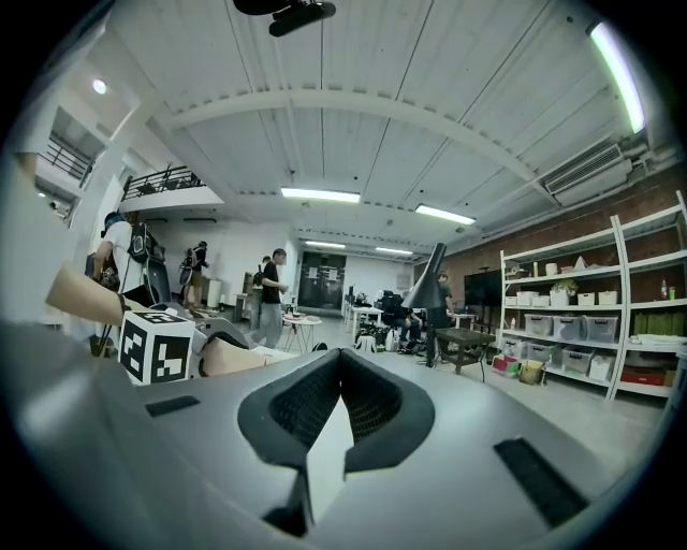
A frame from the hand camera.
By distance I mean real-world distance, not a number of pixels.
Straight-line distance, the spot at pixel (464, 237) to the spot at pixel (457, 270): 0.96 m.
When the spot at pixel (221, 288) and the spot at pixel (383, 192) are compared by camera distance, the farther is the spot at pixel (221, 288).
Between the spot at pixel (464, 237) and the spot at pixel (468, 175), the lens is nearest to the spot at pixel (468, 175).
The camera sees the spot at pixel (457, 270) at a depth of 4.24 m.
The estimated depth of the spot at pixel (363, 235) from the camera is 4.90 m.
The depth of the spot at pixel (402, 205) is 3.03 m.
